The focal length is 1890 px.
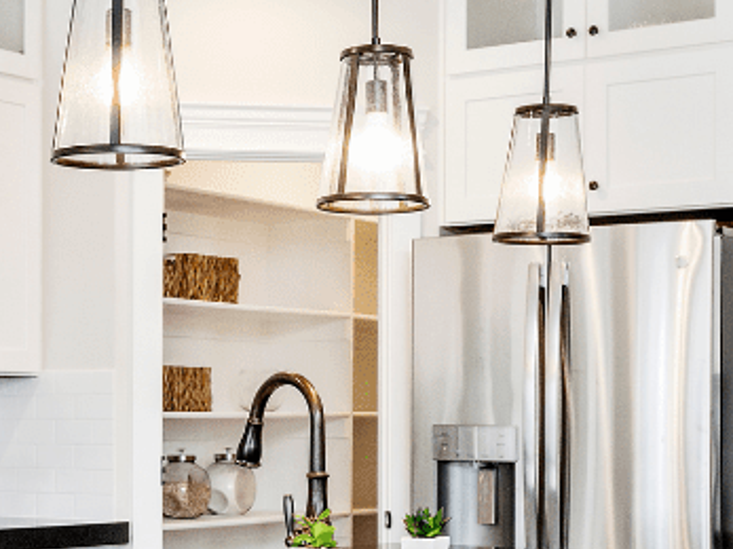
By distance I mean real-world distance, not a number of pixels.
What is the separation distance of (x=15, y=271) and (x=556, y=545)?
1.74 meters

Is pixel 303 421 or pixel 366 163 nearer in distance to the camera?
pixel 366 163

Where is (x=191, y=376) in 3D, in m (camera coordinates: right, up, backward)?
(-0.58, -0.34, -6.29)

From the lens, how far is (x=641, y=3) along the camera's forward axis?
566 cm

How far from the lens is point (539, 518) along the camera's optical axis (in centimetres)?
547

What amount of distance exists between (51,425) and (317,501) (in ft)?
3.83

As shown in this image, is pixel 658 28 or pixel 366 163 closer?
pixel 366 163

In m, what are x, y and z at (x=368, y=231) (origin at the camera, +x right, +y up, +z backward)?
(0.00, 0.17, -7.75)

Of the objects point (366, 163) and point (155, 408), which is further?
point (155, 408)

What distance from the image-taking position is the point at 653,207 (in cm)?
559

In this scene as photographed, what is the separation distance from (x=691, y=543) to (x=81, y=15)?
3.12 m

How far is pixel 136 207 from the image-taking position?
5.59 meters

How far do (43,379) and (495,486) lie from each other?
137 centimetres

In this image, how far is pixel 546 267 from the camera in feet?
18.1

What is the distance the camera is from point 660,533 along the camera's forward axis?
5324 millimetres

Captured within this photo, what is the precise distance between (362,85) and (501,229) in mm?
559

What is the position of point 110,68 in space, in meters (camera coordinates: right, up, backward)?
(-0.35, 0.29, -2.63)

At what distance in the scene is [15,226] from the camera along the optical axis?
5.57m

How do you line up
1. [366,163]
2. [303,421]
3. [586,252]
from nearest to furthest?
[366,163], [586,252], [303,421]

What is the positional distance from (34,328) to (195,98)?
2.72 ft

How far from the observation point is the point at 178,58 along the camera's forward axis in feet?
18.5

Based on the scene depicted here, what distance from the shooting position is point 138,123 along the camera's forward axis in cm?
263

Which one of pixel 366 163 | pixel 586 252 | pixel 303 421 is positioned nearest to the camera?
pixel 366 163
